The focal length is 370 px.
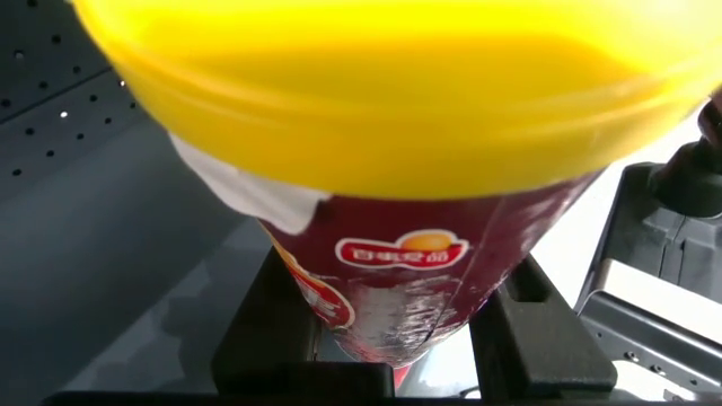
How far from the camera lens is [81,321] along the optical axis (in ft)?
0.763

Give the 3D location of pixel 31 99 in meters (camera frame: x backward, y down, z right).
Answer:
(-0.259, -0.077, -0.236)

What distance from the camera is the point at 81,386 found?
21.3 cm

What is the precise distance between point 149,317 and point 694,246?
56.5 centimetres

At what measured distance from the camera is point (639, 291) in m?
0.389

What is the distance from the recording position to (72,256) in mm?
255

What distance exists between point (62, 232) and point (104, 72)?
0.129 meters

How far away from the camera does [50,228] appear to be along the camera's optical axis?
263mm

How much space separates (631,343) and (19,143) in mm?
574

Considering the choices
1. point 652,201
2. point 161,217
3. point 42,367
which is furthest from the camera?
point 652,201

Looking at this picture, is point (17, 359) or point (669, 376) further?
point (669, 376)

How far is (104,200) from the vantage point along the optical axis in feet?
0.926

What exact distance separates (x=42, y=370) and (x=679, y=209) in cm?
62.9

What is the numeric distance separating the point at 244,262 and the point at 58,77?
19.1 cm

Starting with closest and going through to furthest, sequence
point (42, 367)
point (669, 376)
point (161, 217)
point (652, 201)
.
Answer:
point (42, 367) → point (161, 217) → point (669, 376) → point (652, 201)

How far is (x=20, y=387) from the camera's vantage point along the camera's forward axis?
20.8 centimetres

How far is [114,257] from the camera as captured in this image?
25.8cm

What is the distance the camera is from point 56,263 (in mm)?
251

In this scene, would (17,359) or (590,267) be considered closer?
(17,359)

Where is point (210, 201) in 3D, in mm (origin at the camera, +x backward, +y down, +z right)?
(-296, -5, -122)

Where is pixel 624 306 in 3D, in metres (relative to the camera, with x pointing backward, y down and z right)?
(-0.384, 0.104, 0.275)

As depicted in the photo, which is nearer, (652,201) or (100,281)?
(100,281)

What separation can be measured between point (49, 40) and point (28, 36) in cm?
1.1
